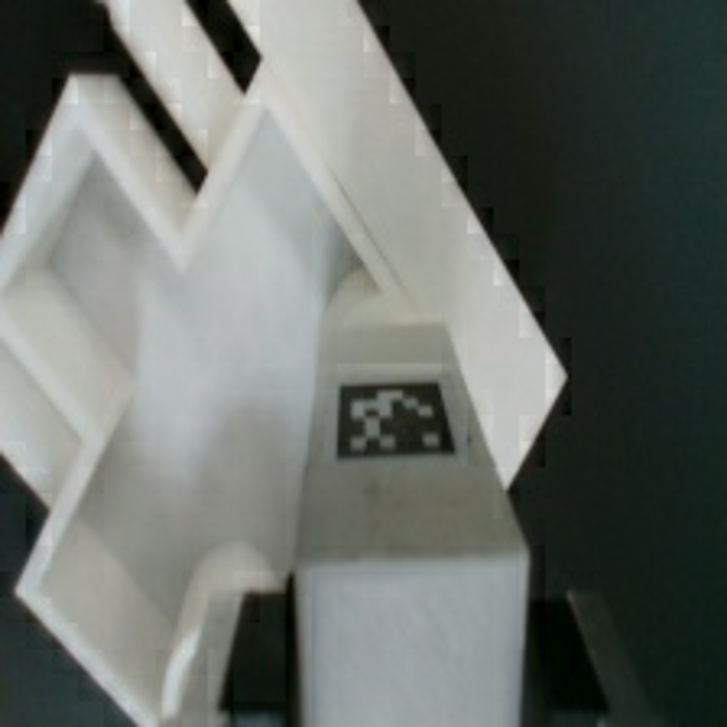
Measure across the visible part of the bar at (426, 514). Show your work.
Real span ≈ 2.9 cm
Edges: (303, 514), (511, 514)
Apparent span = 511 - 303 = 208 px
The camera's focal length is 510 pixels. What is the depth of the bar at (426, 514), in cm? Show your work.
Distance from the camera = focal length × real span / apparent span = 510 × 2.9 / 208 = 7.1 cm
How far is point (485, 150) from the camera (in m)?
0.159
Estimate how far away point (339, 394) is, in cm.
9.3
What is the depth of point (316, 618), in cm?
6.6
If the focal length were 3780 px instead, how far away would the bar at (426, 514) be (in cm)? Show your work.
Distance from the camera = focal length × real span / apparent span = 3780 × 2.9 / 208 = 52.7 cm
